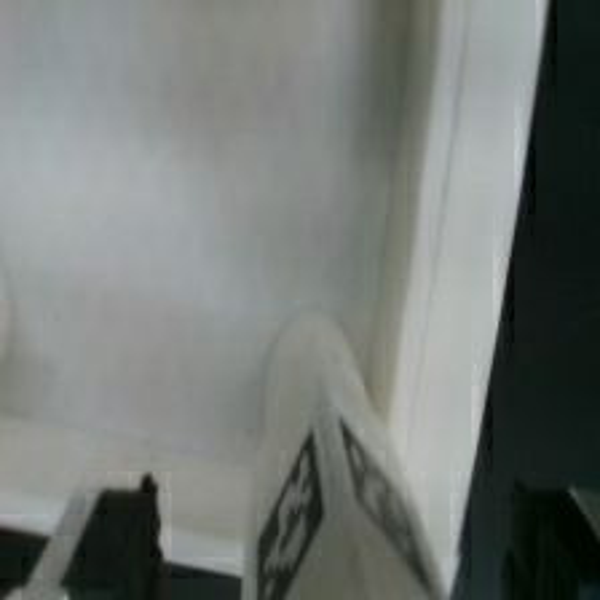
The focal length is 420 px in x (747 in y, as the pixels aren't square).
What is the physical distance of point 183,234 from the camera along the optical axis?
0.449 feet

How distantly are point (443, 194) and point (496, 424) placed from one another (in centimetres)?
6.7

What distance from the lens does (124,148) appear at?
0.433ft

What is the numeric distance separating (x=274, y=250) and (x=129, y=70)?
0.176ft

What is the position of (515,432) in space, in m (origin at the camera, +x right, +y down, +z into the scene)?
(0.078, 0.028, 0.156)

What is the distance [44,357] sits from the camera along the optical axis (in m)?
0.139

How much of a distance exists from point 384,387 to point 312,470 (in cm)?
4.4

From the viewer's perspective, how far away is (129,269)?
137 mm

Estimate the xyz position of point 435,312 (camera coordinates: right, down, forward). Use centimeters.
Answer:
(3.7, 0.3, 11.9)

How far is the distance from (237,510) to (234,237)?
51 millimetres

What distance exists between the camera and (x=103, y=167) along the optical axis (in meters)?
0.132

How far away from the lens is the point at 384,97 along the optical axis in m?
0.136

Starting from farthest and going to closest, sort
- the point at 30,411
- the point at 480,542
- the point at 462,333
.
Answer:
the point at 480,542
the point at 30,411
the point at 462,333

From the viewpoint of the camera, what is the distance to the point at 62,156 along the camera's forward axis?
0.131 metres

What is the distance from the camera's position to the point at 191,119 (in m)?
0.133

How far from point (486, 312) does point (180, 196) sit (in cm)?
9.4

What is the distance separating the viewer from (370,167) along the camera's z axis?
139mm

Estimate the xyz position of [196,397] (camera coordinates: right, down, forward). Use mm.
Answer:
(-37, 20, 144)

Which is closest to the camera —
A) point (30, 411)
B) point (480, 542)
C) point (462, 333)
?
point (462, 333)

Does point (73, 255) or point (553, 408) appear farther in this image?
point (553, 408)

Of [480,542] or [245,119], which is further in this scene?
[480,542]

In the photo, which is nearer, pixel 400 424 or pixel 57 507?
pixel 400 424
